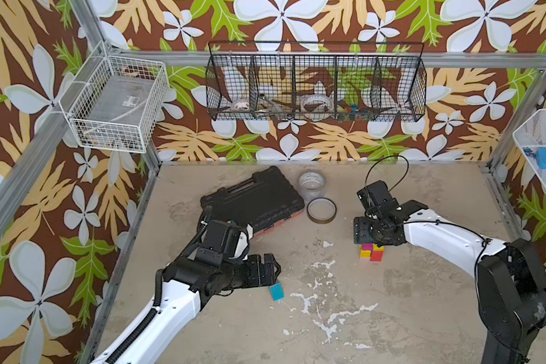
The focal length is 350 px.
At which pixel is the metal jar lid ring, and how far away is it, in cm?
(318, 207), 110.5 cm
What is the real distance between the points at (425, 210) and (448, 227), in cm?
7.4
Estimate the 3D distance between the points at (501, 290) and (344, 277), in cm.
50.5
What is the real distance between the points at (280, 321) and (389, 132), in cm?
68.8
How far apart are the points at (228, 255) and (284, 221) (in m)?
0.407
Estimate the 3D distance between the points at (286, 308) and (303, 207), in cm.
30.9
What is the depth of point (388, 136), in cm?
118.8
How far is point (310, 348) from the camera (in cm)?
84.7
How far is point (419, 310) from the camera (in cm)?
90.8
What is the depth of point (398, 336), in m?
0.866
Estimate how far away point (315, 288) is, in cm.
94.0
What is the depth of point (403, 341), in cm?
85.9
